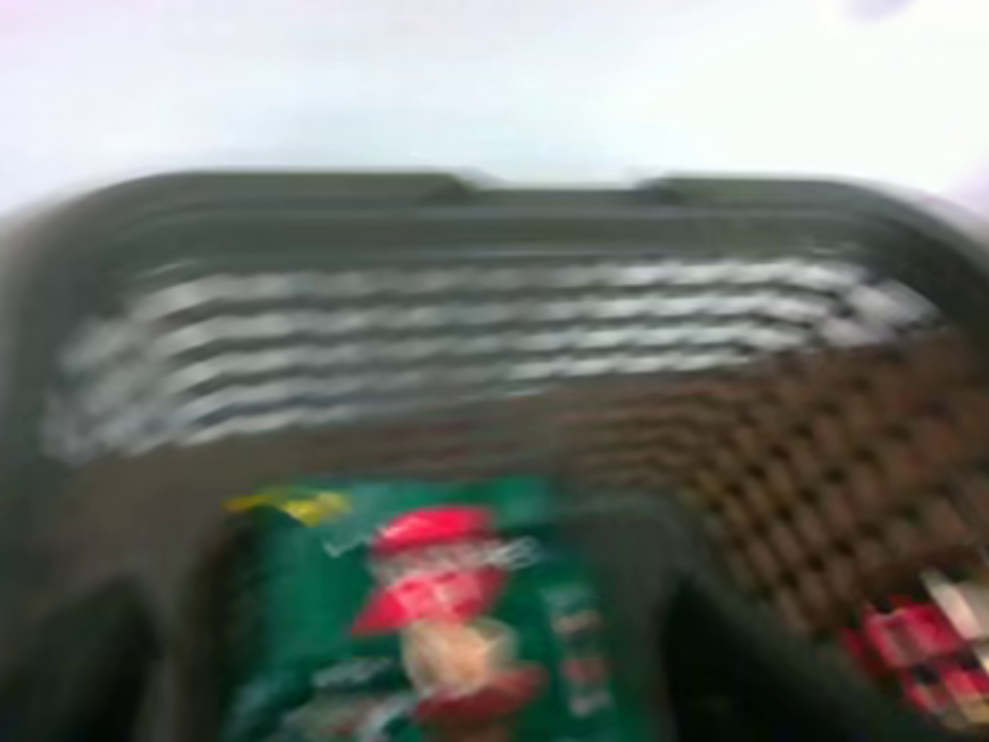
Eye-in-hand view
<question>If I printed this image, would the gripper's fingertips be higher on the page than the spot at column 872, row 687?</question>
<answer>yes</answer>
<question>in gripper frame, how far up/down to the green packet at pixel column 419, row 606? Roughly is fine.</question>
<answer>7 inches down</answer>
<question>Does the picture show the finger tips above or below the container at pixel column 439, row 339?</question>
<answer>below</answer>
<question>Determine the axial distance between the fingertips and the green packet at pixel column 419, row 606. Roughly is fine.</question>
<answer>around 7 inches</answer>
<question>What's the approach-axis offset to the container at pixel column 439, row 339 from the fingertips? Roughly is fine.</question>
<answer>around 10 inches</answer>
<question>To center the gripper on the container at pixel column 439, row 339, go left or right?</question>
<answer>right</answer>
